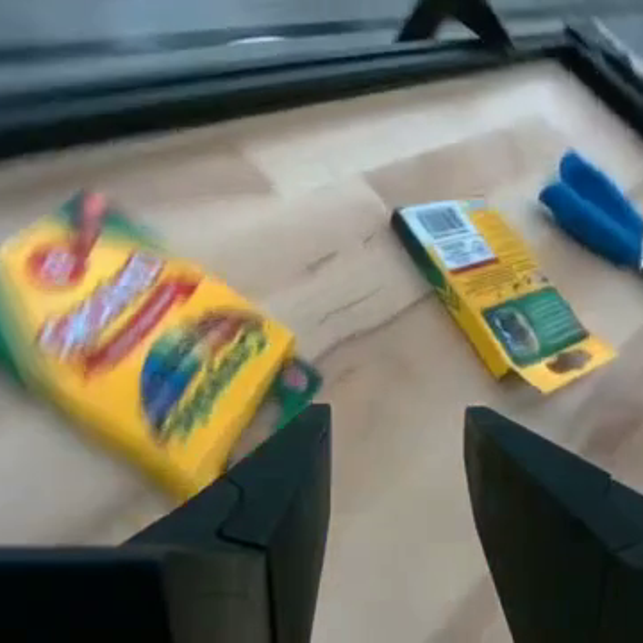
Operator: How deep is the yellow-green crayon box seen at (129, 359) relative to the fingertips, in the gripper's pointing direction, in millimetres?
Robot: 75 mm.
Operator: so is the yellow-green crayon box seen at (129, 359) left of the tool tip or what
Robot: Yes.
